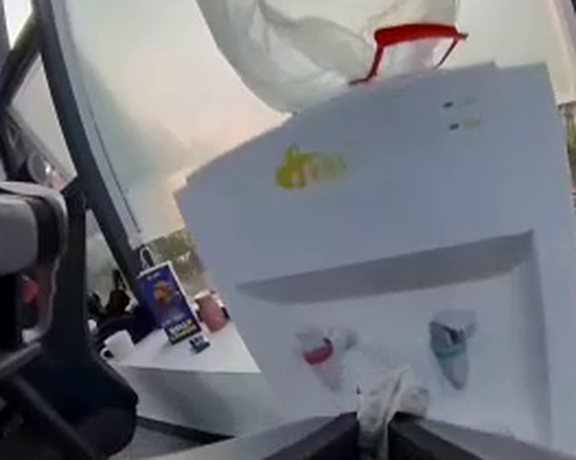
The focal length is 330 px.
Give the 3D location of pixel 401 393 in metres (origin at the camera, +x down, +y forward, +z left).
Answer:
(0.056, 0.099, -0.037)

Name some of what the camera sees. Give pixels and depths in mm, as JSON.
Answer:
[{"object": "red tap", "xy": [318, 349], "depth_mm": 260}, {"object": "blue tap", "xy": [452, 342], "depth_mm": 192}, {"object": "small yellow logo", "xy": [312, 169], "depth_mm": 214}]

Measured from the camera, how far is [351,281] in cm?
24.3

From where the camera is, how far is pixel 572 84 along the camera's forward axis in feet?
1.711

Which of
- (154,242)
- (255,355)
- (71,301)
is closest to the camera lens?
(255,355)

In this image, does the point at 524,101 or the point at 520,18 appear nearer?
the point at 524,101

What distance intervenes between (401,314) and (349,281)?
51 millimetres

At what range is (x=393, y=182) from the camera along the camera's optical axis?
0.190m

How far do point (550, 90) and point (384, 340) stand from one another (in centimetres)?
22.1

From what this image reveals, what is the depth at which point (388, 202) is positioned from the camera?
0.196m

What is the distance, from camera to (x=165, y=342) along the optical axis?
49.87 inches

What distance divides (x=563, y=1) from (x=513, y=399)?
0.730 meters

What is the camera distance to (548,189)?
14.7 cm

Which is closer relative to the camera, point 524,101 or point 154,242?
point 524,101

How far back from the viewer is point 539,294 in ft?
0.552

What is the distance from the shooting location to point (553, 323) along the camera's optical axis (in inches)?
6.57

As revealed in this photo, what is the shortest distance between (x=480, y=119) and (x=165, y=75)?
116.5 centimetres

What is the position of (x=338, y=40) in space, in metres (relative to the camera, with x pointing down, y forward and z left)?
(-0.133, 0.217, -0.030)
